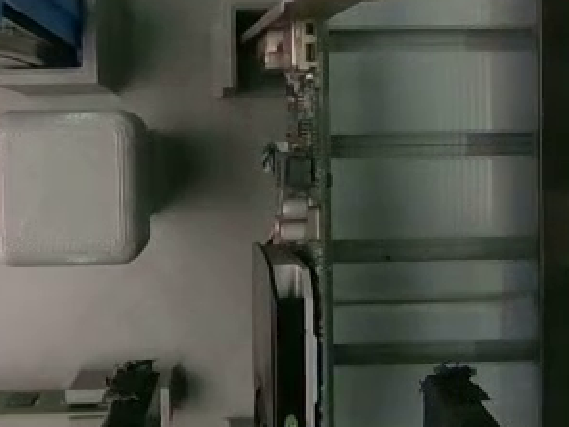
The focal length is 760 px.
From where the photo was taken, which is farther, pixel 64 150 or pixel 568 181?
pixel 568 181

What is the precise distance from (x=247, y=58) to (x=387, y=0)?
7.1 centimetres

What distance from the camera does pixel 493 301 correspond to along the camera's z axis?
295 millimetres

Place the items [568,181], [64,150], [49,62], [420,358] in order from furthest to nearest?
[420,358] > [568,181] > [49,62] > [64,150]

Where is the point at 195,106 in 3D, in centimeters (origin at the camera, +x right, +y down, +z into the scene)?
(-3.3, -3.9, 27.6)

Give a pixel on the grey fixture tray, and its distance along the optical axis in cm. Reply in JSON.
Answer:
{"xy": [185, 66], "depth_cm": 27.5}

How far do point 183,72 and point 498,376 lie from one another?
0.546 ft

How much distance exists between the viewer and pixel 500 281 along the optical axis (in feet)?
0.966

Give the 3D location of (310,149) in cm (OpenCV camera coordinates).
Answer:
(0.7, -1.8, 21.1)

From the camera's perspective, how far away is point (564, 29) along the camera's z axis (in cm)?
27.1

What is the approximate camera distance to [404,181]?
290 millimetres

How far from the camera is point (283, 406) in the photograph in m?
0.211

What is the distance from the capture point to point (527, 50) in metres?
0.286

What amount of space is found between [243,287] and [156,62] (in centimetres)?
8.9

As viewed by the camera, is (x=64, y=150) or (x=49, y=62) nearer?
(x=64, y=150)

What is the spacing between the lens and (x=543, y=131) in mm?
274

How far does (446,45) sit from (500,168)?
0.051 meters

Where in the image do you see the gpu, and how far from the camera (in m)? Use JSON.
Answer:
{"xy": [291, 354], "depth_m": 0.209}

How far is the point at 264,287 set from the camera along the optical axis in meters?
0.224
